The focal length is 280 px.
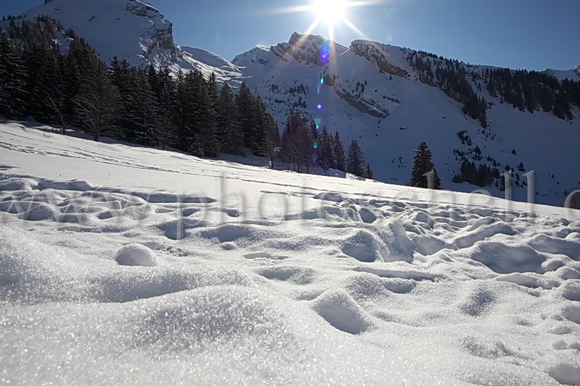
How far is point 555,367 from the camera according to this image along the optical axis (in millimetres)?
1345

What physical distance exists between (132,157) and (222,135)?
19000mm

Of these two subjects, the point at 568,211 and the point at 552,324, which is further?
the point at 568,211

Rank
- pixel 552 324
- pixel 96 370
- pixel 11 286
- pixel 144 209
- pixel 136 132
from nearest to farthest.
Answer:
1. pixel 96 370
2. pixel 11 286
3. pixel 552 324
4. pixel 144 209
5. pixel 136 132

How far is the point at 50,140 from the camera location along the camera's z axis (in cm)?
1080

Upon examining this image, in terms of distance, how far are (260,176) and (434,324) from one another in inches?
268

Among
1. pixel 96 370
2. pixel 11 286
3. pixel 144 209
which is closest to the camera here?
pixel 96 370

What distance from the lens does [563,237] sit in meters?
3.29

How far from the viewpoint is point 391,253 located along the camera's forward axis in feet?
9.49

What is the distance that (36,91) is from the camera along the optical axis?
968 inches

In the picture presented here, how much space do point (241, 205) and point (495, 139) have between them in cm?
7095

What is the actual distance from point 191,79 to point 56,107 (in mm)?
10196

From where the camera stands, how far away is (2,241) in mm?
1587

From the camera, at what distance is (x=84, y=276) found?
1.56m

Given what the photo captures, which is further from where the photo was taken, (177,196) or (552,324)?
(177,196)

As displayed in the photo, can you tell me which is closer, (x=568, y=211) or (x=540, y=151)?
(x=568, y=211)

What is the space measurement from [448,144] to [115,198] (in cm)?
6443

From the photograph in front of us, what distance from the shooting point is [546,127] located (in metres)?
58.0

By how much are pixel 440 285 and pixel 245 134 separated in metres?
31.1

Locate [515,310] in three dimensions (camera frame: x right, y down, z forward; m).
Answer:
(1.61, 0.84, 1.95)

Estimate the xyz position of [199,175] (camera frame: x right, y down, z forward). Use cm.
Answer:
(-205, -43, 665)

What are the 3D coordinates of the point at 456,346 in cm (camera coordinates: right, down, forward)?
(89, 81, 148)

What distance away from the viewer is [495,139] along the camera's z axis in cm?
5732
